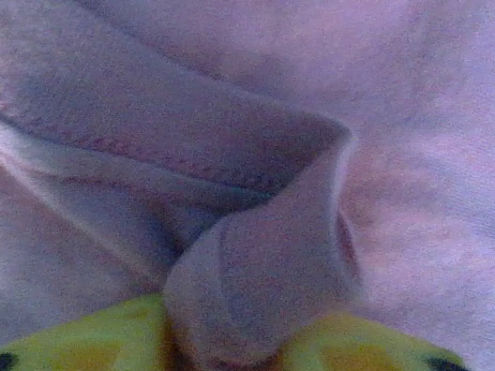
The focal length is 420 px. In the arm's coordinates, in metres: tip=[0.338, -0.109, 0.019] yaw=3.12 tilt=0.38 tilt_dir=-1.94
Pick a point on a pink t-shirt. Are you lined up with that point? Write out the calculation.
Pink t-shirt: pixel (246, 281)
Where the gripper would land: (219, 315)
Offset right in the image ≈ 0.002 m
Offset up in the image ≈ 0.018 m
Image right, in the arm's axes = (cos(yaw), sin(yaw)) = (cos(3.12), sin(3.12)) = (-1.000, 0.022)
Image up, in the arm's axes = (-sin(yaw), cos(yaw)) = (-0.022, -1.000)
Move = offset right × image right + offset up × image up = 0.002 × (-1.000, 0.022) + 0.018 × (-0.022, -1.000) = (-0.002, -0.018) m
New position = tip + move = (0.338, -0.109) + (-0.002, -0.018) = (0.336, -0.127) m
Distance to move = √((-0.002)² + (-0.018)²) = 0.018 m
Lined up (within 0.02 m)? 0.018 < 0.02, so yes
